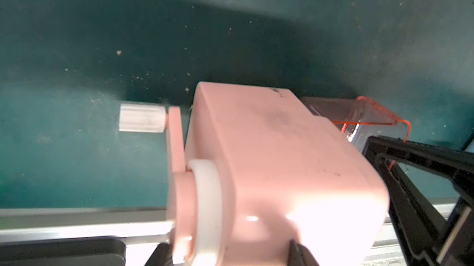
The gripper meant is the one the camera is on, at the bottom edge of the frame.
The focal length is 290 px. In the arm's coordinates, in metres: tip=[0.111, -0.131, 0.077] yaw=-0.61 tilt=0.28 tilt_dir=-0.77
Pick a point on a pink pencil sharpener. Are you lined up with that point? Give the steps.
Pink pencil sharpener: at (277, 178)
Where the gripper would land: (232, 263)
Offset right in the image ≈ 0.017 m
Offset up in the image ≈ 0.026 m
Image right, in the arm's axes = (cos(yaw), sin(yaw)) = (cos(-0.61), sin(-0.61)) = (0.820, -0.573)
Image up, in the arm's axes = (-sin(yaw), cos(yaw)) = (0.573, 0.820)
Move = offset right × image right + offset up × image up = 0.017 × (0.820, -0.573) + 0.026 × (0.573, 0.820) = (0.029, 0.012) m
Goal = tip + move = (0.111, -0.131) + (0.029, 0.012) = (0.140, -0.119) m
Length of the move = √(0.029² + 0.012²) = 0.031 m
Lined up (within 0.02 m)? 0.031 ≥ 0.02, so no
